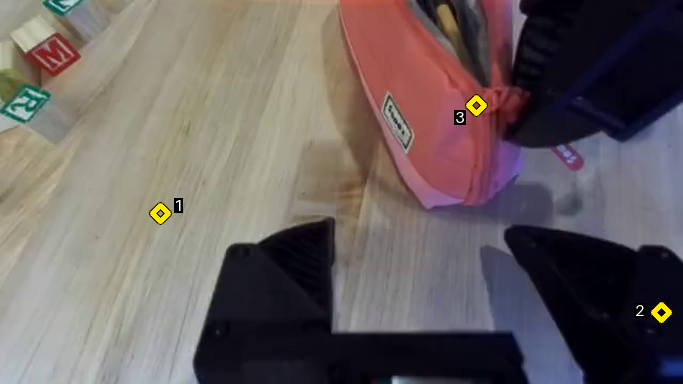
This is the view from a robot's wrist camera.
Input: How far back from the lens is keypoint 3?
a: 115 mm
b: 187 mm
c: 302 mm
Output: b: 187 mm
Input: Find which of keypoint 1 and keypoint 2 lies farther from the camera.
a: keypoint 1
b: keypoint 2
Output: a: keypoint 1
